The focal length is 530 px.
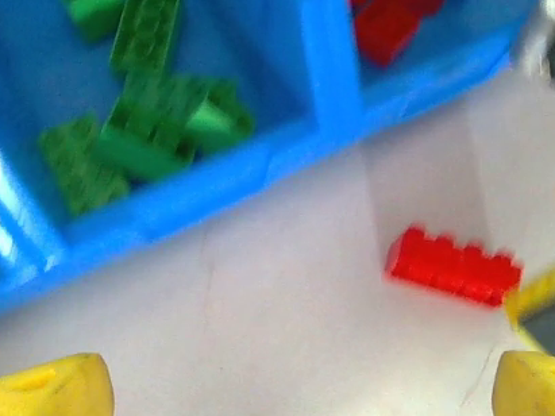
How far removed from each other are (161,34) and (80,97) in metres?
0.061

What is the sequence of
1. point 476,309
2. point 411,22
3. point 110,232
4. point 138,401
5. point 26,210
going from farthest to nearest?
point 411,22, point 476,309, point 138,401, point 110,232, point 26,210

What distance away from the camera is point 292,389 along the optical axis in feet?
0.895

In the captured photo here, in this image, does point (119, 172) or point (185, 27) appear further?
point (185, 27)

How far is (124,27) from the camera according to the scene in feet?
1.026

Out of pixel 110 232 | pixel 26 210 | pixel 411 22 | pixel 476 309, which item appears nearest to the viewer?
pixel 26 210

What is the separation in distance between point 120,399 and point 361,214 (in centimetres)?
16.0

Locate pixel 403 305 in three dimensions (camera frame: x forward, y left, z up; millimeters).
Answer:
(290, -68, -53)

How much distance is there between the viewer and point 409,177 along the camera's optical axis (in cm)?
31.6

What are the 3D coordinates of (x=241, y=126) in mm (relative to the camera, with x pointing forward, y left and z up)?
(279, 19, 43)

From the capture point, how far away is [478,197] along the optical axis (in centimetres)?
31.4

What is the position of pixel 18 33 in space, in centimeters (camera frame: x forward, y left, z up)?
(32.7, 16.1, 10.8)

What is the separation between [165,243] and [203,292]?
3.4 cm

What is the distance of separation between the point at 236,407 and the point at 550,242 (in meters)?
0.200

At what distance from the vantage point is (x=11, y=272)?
21.6 centimetres

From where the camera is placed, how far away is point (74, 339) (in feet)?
0.904

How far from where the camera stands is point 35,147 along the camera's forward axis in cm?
26.9

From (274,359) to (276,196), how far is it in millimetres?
90

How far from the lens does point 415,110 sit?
0.975 ft

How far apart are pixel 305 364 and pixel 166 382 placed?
7.1 centimetres

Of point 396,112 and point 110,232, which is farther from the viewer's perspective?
point 396,112

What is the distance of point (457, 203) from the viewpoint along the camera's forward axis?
1.022ft

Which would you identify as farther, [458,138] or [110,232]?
[458,138]
